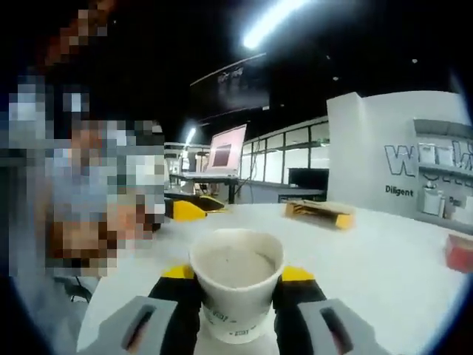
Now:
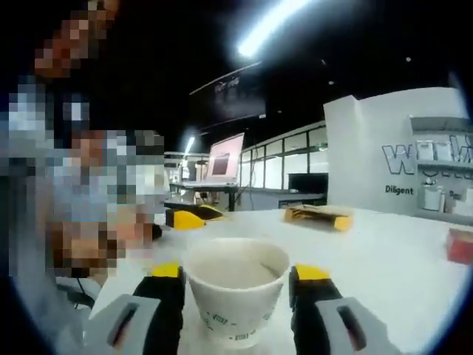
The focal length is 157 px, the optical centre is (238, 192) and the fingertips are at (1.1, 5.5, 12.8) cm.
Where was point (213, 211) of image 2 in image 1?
[214, 202]
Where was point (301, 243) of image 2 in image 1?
[302, 239]
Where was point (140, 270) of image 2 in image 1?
[141, 262]
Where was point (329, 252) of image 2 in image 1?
[330, 250]
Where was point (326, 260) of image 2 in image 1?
[325, 258]
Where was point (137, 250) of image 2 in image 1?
[137, 241]
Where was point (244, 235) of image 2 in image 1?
[246, 228]
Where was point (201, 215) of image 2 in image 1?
[202, 206]
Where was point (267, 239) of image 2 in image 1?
[268, 233]
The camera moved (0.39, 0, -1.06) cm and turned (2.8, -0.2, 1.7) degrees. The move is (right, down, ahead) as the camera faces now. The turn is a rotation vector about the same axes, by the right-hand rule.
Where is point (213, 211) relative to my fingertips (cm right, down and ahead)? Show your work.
Same point in image 1: (214, 202)
Lens distortion: small
Without the rotation = (214, 202) rotated by (-2.8, 0.2, -1.7) degrees = (215, 210)
Disparity in x = 215 - 213 = 2 px, too small to triangulate
Depth ≈ 29.5 cm
Right of the camera ≈ -4.6 cm
Down from the camera ≈ 3.7 cm
From the fingertips = (right, down, depth) - fingertips = (-4.6, 3.7, 29.5) - (1.1, 5.5, 12.8) = (-5.7, -1.8, 16.7) cm
Is that point where the fingertips would close? no
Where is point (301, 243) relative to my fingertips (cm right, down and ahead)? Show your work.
Same point in image 1: (302, 239)
Lens distortion: small
Without the rotation = (302, 239) rotated by (-2.8, 0.2, -1.7) degrees = (305, 246)
Disparity in x = 305 - 301 = 4 px, too small to triangulate
Depth ≈ 32.4 cm
Right of the camera ≈ 14.4 cm
Down from the camera ≈ 11.7 cm
From the fingertips = (right, down, depth) - fingertips = (14.4, 11.7, 32.4) - (1.1, 5.5, 12.8) = (13.3, 6.2, 19.6) cm
Is that point where the fingertips would close? no
